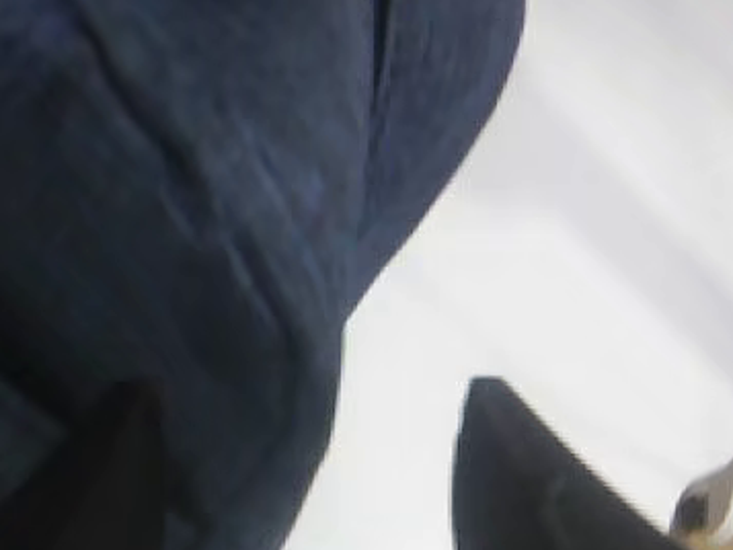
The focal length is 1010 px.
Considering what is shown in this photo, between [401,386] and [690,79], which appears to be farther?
[690,79]

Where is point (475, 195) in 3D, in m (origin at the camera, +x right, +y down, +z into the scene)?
(0.044, -0.032, 0.414)

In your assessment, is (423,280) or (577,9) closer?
(423,280)

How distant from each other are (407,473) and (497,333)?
7.6 centimetres

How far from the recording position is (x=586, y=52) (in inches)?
20.07

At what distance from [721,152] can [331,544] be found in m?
0.340

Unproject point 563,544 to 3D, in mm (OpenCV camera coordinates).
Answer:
(16, 22, 85)

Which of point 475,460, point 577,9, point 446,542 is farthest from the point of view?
point 577,9

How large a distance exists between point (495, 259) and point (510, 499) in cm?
31.1

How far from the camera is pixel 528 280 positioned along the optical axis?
41.1cm

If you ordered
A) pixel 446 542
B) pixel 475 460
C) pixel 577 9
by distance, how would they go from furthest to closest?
pixel 577 9, pixel 446 542, pixel 475 460

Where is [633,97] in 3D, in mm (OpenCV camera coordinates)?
(135, -90, 517)

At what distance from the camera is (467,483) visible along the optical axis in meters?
0.113

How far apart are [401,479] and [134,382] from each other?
9.09 inches

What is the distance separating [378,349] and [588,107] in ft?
0.663

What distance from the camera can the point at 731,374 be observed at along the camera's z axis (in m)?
0.466

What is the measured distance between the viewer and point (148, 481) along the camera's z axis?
10.7 centimetres

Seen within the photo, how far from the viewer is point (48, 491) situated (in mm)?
91

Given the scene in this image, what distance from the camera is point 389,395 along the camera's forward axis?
0.345 metres

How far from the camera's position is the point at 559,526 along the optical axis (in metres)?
0.088

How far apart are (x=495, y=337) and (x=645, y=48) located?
0.780 ft

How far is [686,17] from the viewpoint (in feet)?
1.936
